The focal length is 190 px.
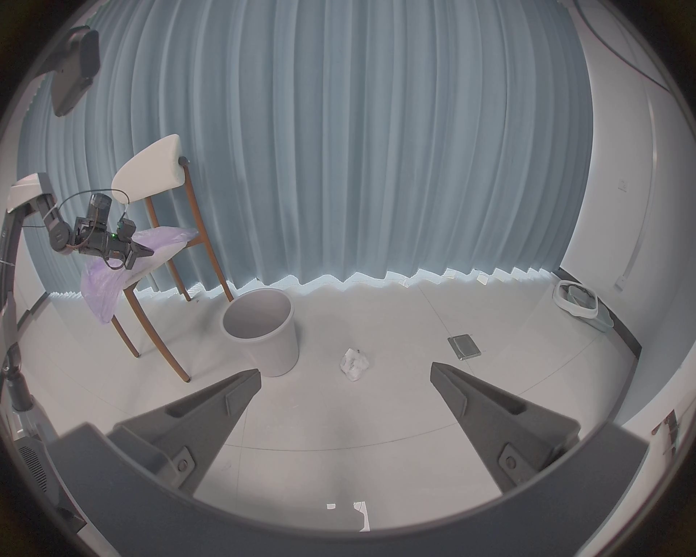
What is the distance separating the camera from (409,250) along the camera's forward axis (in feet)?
3.100

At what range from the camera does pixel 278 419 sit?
1.453 feet

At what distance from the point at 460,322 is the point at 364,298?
0.453m

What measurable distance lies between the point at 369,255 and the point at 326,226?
0.885 ft

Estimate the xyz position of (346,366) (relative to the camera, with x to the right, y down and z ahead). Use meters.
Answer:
(-0.011, 0.275, 0.565)

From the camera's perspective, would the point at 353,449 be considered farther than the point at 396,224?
No

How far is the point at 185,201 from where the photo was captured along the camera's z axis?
645 mm

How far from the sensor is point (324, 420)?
45.2 centimetres

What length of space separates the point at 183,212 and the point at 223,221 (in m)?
0.206

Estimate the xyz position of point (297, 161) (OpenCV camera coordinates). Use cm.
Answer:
(-19.6, -44.1, 63.0)

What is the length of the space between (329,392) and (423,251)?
0.805 m

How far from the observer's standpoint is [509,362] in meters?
0.549

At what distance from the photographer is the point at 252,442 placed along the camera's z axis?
0.374 meters

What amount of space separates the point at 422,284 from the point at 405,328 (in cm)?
35.9

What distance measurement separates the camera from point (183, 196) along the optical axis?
0.630m

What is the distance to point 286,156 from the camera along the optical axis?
61.7cm

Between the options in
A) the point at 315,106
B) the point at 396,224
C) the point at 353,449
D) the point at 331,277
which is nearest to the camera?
the point at 353,449

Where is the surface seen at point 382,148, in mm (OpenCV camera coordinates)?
(132, -516, 657)

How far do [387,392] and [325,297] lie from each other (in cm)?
51.5

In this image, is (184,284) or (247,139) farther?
(184,284)

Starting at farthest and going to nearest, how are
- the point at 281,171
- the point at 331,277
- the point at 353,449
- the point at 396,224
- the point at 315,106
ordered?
the point at 331,277
the point at 396,224
the point at 281,171
the point at 315,106
the point at 353,449

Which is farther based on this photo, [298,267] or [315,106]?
[298,267]

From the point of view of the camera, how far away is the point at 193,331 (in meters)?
0.677
